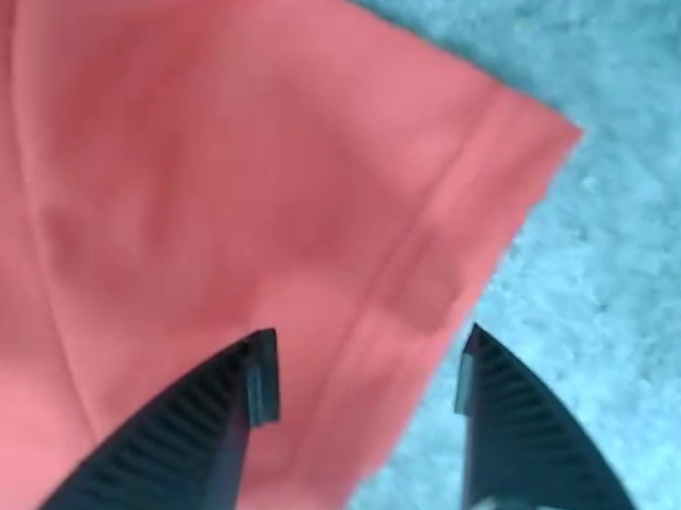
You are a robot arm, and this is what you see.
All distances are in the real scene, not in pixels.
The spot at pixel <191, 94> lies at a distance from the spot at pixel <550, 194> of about 7.6cm.
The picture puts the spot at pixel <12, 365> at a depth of 12.6cm.
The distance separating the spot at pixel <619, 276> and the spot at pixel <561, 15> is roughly 6.0cm.
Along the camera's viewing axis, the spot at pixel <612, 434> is 15.9cm out.
